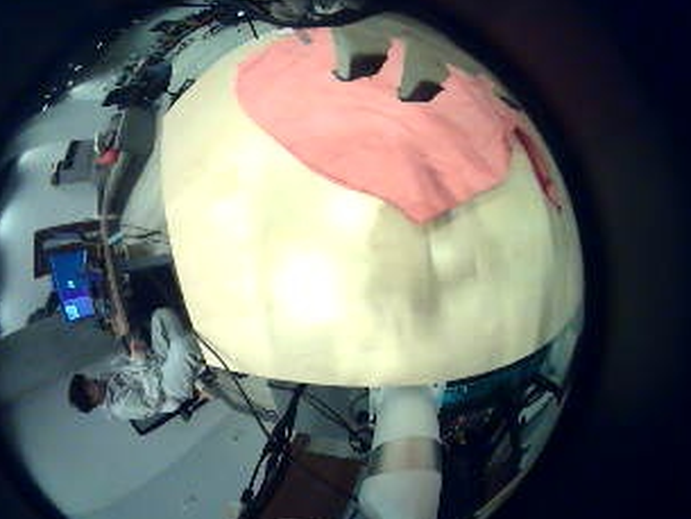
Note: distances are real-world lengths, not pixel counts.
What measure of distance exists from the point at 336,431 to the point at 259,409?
136.7cm

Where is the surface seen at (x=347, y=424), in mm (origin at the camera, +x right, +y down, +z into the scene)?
(39, 345, 268)

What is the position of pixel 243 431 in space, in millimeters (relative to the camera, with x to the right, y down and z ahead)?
(-782, 1586, 841)

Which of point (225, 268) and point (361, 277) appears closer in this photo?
point (361, 277)

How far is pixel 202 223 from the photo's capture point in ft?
0.758

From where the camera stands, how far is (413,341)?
0.201m

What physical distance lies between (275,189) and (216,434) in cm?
204.7

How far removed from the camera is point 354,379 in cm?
21.3

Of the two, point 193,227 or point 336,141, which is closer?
point 336,141

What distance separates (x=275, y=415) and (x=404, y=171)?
6.165ft

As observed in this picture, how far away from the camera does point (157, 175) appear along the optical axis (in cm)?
117.9

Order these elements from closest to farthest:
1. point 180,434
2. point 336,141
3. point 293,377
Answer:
point 336,141, point 293,377, point 180,434

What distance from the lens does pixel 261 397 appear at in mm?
1116

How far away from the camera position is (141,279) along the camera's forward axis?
2.883 ft

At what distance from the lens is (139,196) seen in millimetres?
1268

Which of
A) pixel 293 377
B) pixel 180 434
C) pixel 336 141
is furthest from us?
pixel 180 434

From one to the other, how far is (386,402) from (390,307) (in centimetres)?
14.9

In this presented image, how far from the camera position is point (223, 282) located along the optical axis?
23.3 cm

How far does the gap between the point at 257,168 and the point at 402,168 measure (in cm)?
18.8

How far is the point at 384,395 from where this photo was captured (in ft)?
0.725

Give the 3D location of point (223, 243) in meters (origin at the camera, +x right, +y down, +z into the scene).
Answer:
(-0.192, -0.034, 0.227)

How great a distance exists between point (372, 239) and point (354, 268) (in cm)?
3.9

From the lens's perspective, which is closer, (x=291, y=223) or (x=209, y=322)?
(x=291, y=223)
